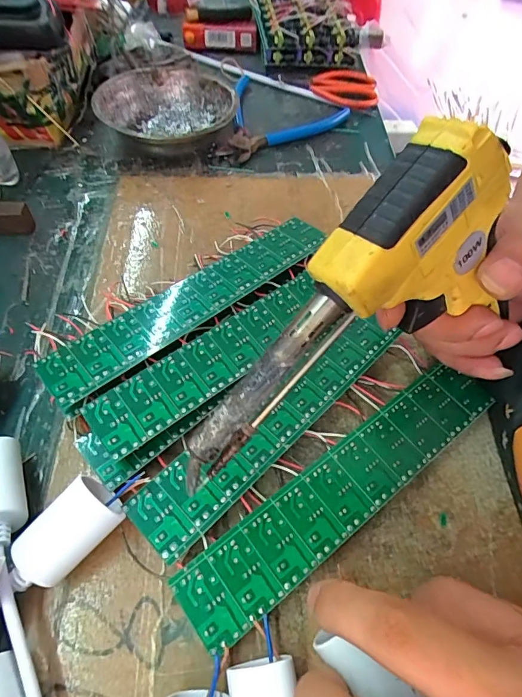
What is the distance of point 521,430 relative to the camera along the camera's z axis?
21.5 centimetres

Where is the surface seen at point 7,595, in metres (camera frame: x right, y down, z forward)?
(-0.113, 0.110, 0.192)

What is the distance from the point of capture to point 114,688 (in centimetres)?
18.8

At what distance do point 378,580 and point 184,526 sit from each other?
0.328 ft

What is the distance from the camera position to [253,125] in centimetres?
44.8

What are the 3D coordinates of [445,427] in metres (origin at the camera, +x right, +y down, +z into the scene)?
(0.105, 0.045, 0.247)

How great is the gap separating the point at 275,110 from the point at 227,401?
0.41 meters

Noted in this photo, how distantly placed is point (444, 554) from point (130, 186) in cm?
36.1

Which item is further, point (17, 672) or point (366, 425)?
point (366, 425)

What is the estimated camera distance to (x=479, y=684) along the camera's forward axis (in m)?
0.13

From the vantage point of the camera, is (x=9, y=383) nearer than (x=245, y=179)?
Yes

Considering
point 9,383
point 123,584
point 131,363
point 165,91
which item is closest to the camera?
point 123,584

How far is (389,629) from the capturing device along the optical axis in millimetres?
146

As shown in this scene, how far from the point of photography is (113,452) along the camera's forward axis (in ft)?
0.72

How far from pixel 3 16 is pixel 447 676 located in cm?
50.9

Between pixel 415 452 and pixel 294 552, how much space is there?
8.6cm

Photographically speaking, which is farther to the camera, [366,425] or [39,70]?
[39,70]

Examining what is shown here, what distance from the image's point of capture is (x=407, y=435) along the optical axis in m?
0.24

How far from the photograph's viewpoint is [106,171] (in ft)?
1.29

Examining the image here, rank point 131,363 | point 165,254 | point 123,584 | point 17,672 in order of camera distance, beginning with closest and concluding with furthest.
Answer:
point 17,672
point 123,584
point 131,363
point 165,254

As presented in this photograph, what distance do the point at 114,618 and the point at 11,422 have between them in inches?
5.01

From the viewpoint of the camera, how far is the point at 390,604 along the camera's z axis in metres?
0.15

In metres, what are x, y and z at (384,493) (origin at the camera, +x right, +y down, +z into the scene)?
(0.065, 0.076, 0.225)
